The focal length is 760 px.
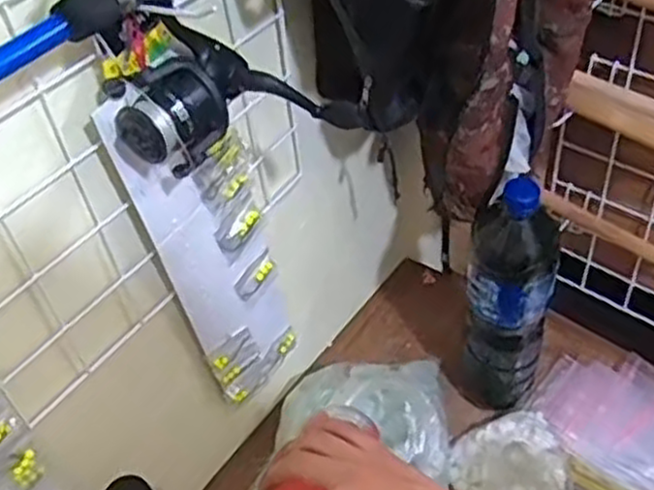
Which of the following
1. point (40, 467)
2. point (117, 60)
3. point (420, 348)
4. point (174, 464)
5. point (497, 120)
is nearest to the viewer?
point (117, 60)

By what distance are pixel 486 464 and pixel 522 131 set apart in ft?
1.125

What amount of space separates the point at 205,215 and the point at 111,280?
0.286 feet

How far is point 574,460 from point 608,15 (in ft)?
1.495

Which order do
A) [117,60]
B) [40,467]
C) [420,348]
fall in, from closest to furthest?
1. [117,60]
2. [40,467]
3. [420,348]

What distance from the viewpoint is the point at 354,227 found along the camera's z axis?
0.873 meters

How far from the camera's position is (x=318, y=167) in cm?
75.7

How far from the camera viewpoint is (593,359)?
2.923 ft

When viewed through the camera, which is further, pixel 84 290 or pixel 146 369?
pixel 146 369

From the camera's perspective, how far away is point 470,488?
0.779 m

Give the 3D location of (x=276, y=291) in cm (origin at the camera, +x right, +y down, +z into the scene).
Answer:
(-5.0, 4.7, 75.5)

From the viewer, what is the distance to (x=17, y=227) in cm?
49.3

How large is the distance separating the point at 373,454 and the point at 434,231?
577 mm

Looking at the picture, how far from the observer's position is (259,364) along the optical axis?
76.9cm

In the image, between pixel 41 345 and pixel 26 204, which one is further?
pixel 41 345

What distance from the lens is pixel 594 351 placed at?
917 millimetres

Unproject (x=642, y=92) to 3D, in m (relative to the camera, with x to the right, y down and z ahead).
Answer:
(0.308, -0.149, 0.730)

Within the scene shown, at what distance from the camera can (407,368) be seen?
0.850 meters

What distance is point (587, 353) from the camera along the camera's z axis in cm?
91.2

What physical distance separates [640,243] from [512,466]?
286 millimetres

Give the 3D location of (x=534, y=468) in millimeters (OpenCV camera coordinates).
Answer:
(208, 224, 759)

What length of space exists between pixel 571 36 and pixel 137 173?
370 mm

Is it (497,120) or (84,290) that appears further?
(497,120)
